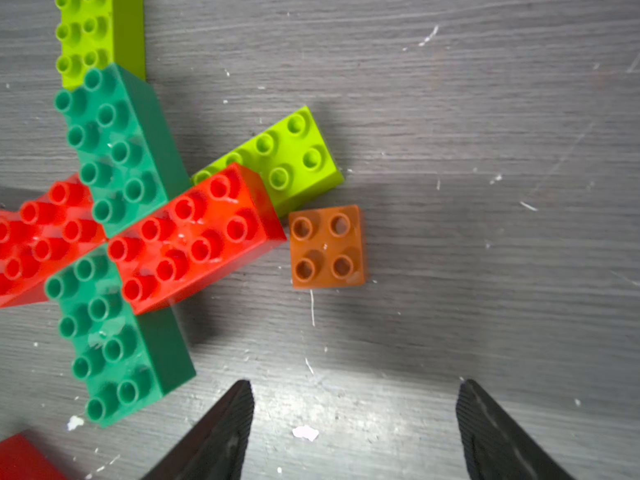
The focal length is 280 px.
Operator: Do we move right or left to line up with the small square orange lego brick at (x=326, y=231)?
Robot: Pretty sure it's left.
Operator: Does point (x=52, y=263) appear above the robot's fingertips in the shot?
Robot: Yes.
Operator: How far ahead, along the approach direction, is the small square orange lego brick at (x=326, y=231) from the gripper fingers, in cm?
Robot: 4.3 cm along the approach axis.
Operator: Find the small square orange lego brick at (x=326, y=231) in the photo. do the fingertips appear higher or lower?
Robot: The fingertips are lower in the photo.
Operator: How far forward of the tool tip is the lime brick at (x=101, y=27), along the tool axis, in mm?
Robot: About 106 mm, forward only.
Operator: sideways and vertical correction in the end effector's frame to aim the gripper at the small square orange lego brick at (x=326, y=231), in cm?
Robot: Go 1.5 cm to the left and 3.6 cm up.
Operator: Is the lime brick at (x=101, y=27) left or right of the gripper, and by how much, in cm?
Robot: Just about 13.3 cm to the left.
